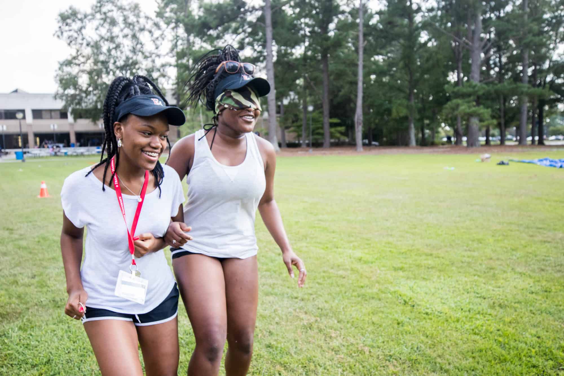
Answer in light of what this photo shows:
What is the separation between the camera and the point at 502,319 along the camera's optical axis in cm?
411

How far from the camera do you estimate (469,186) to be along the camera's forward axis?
1325cm

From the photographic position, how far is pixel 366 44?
1576 inches

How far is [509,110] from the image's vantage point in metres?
49.7

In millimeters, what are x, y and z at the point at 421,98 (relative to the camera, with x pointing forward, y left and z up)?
(47594, -15258, 9731)

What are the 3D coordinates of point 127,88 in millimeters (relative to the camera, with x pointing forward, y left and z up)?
(2555, 905, 583)

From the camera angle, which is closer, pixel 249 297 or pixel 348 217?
pixel 249 297

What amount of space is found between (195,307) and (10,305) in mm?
3155

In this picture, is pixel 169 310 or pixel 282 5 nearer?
pixel 169 310

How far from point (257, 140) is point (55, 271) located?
402 centimetres

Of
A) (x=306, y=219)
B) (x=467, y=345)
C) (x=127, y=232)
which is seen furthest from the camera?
(x=306, y=219)

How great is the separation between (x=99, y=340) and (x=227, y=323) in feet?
2.73

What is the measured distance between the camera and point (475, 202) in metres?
10.4

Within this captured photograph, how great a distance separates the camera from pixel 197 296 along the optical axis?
8.41ft

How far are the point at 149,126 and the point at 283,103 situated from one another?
5236cm

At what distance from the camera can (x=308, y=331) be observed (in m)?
3.96

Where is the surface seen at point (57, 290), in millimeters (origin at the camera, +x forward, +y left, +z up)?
(5012, 2576, -1184)

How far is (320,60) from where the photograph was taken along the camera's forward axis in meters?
41.4

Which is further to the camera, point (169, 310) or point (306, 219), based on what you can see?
point (306, 219)

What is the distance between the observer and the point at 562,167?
1850 cm

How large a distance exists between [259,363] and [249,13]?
32472mm

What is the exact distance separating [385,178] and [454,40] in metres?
29.0

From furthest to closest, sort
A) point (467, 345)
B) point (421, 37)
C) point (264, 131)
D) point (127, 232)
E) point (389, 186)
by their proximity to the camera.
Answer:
1. point (264, 131)
2. point (421, 37)
3. point (389, 186)
4. point (467, 345)
5. point (127, 232)
